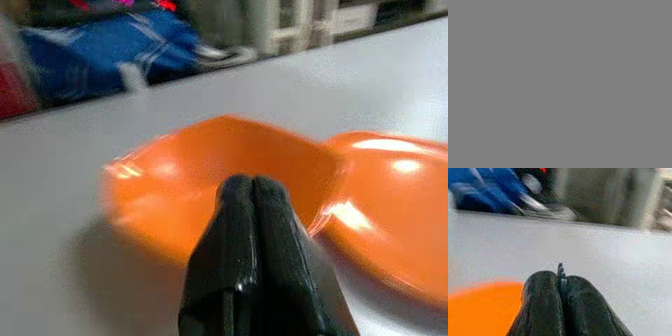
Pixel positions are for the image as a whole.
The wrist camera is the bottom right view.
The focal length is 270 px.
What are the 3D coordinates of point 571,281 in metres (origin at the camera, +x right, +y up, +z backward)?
(0.004, -0.010, -0.089)

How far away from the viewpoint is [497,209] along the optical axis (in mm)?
742

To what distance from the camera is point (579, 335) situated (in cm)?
6.3

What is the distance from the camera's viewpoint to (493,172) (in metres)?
0.73

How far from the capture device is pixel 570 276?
9.4 cm

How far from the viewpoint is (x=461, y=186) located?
67.1cm

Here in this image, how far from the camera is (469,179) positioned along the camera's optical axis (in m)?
0.68

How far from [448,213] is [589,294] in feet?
2.10

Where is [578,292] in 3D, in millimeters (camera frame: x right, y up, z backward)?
(5, -12, -79)

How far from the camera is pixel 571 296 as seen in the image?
3.08 inches

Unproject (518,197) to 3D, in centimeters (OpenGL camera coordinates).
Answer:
(-12.4, 16.0, -78.8)

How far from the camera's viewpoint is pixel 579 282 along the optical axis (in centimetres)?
8.7

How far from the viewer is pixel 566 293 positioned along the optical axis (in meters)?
0.08

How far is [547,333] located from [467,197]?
685 mm
